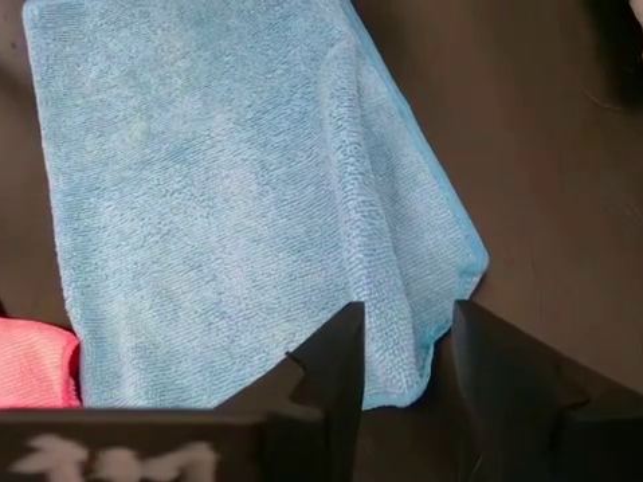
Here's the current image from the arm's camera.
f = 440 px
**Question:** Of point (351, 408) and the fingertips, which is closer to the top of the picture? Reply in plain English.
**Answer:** The fingertips are closer to the top edge than point (351, 408).

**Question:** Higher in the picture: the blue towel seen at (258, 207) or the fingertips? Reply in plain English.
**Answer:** The blue towel seen at (258, 207) is higher in the picture.

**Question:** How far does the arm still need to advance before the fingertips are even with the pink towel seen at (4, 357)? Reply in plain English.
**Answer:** Estimated 3.1 inches.

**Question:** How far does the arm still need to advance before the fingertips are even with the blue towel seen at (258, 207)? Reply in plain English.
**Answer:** Estimated 4.1 inches.

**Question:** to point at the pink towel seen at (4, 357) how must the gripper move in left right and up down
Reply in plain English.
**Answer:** 7.3 inches left and 2.7 inches down, then it's aligned.

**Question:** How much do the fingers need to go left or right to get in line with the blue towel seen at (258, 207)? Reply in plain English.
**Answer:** It's 2.4 inches left.

